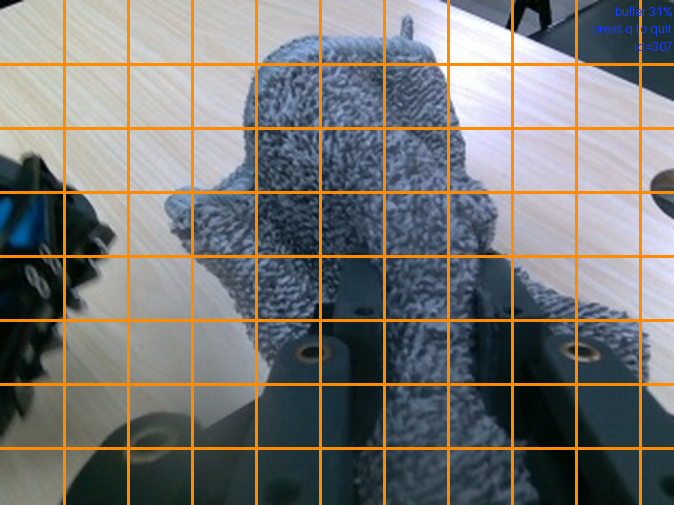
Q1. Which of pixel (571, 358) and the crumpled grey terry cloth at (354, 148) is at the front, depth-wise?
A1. pixel (571, 358)

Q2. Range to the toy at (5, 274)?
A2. approx. 11.9 cm

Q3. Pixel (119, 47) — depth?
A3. approx. 39.2 cm

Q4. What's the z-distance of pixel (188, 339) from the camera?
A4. approx. 23.7 cm

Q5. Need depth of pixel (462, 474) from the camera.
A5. approx. 6.8 cm

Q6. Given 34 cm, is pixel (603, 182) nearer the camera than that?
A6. yes

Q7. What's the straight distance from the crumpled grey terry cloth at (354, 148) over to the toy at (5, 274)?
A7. approx. 9.2 cm

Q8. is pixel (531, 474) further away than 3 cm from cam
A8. yes

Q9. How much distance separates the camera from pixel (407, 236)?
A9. approx. 9.0 cm

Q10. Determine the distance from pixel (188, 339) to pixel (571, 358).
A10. approx. 20.5 cm

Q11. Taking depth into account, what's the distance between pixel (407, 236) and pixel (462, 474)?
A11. approx. 4.3 cm

